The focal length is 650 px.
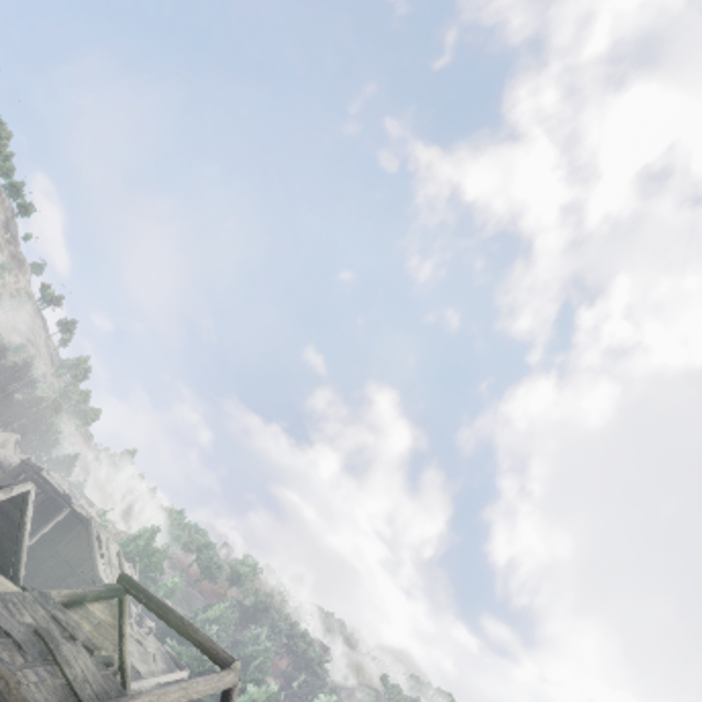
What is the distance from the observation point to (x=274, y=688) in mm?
47810

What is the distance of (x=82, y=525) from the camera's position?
44.7 metres

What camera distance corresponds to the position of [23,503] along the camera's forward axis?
27.4m

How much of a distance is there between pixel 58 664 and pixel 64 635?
1.28m

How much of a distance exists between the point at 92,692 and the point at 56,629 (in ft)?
7.53

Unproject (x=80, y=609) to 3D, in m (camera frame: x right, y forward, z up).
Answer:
(-7.60, 17.34, -7.31)

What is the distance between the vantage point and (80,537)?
43990mm

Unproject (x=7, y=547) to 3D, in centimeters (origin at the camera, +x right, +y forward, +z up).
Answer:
(-1429, 2584, -830)

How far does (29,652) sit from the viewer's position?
1339 cm

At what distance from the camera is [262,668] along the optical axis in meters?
68.7

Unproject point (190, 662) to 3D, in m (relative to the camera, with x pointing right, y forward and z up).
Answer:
(-11.71, 44.80, -22.78)

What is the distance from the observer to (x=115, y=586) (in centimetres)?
1821

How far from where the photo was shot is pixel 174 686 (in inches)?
554

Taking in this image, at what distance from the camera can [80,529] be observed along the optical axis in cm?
4450
